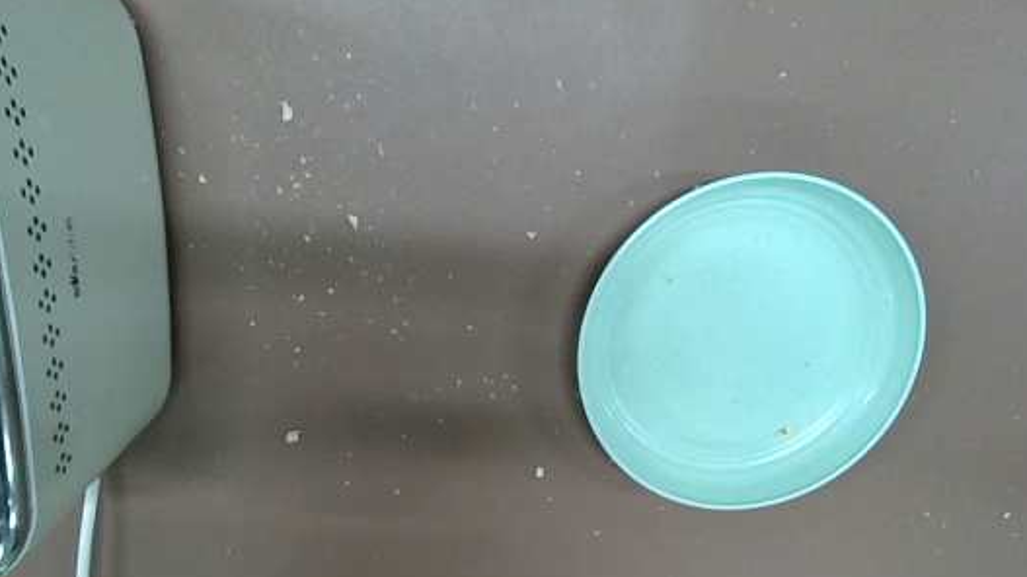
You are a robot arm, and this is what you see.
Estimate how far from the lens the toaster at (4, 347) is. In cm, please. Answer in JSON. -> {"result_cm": 25.1}
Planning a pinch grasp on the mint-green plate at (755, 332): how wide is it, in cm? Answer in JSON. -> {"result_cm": 19.9}
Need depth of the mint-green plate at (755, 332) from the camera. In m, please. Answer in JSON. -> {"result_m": 0.441}
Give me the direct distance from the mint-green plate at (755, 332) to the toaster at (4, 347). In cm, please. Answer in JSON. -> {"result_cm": 37.5}
